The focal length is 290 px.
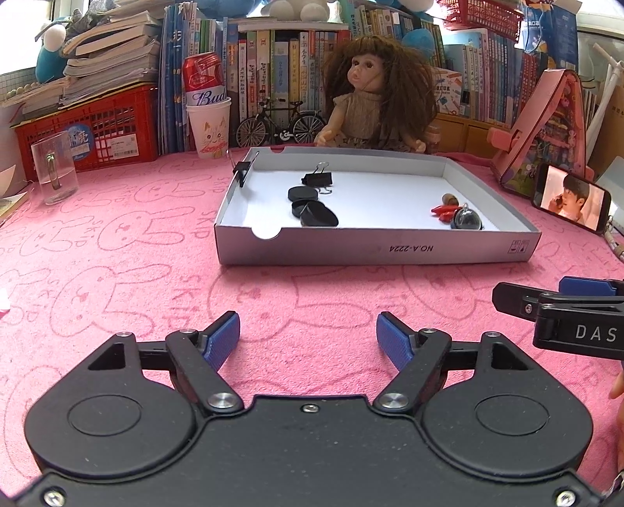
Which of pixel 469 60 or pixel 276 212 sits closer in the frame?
pixel 276 212

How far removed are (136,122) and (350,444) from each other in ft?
1.859

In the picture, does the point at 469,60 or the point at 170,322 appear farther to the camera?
the point at 469,60

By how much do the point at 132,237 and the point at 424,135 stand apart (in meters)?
0.448

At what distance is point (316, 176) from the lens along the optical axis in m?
0.344

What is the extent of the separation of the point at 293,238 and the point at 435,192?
0.252 m

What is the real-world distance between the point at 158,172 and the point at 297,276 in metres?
0.338

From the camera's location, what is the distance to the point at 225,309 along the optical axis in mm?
181

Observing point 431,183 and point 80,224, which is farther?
point 431,183

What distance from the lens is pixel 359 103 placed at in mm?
432

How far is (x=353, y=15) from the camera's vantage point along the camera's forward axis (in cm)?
43.2

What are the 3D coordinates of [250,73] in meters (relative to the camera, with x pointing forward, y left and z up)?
(0.472, 0.113, 0.324)

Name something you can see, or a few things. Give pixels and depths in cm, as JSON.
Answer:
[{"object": "grey tray", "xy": [374, 249], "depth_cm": 21.5}, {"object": "pink cloth", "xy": [116, 249], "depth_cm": 22.9}]

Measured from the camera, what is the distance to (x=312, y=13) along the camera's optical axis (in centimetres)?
42.2

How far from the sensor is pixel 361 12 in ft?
1.464

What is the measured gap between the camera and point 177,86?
42.7 centimetres

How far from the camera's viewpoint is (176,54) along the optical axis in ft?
1.292

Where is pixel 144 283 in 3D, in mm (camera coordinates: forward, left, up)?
(196, 126, -28)
